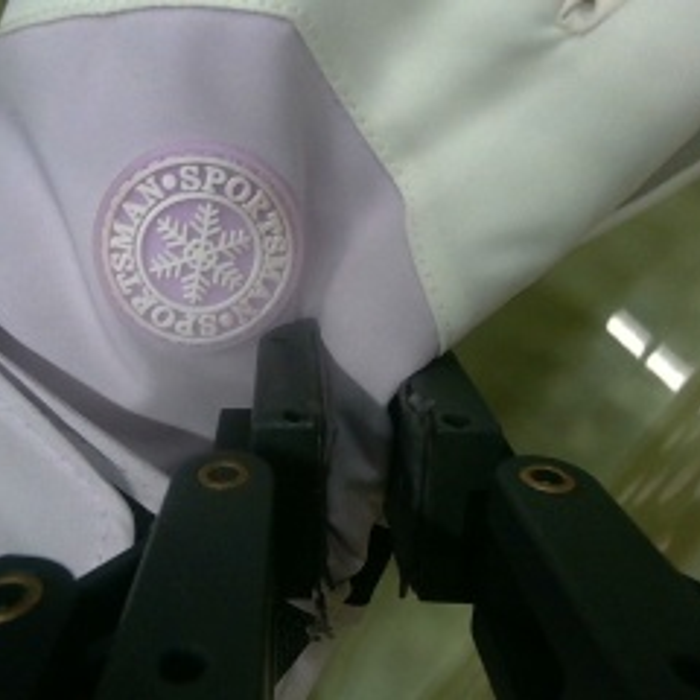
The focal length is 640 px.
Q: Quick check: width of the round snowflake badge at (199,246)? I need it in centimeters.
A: 2.8
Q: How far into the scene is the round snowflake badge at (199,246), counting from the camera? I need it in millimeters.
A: 91
